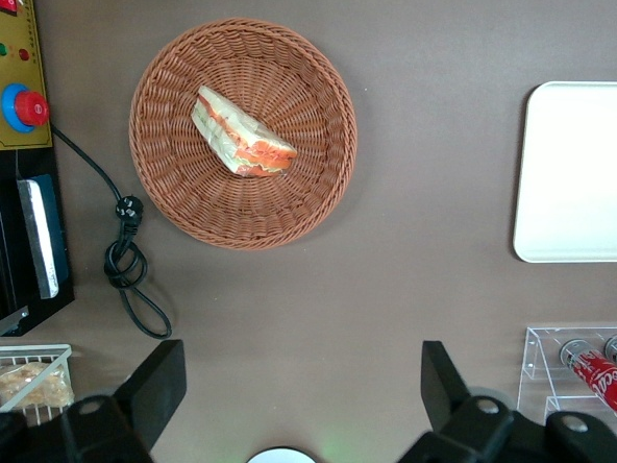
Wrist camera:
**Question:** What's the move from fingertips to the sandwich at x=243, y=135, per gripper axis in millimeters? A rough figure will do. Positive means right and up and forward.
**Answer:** [-91, 96, 312]

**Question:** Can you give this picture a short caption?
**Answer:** A robot gripper hovers over a grey table with a wicker basket, a white tray and a coiled black cable.

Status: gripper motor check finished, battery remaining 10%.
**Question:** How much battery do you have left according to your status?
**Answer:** My status says I have 10% battery remaining.

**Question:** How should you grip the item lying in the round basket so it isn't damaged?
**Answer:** Gently, without squeezing it

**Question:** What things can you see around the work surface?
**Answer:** There's a wrapped sandwich in a wicker basket, a white tray, a bundled black cable, red cans in a clear holder, a bagged item in a white basket, and a machine with a red button.

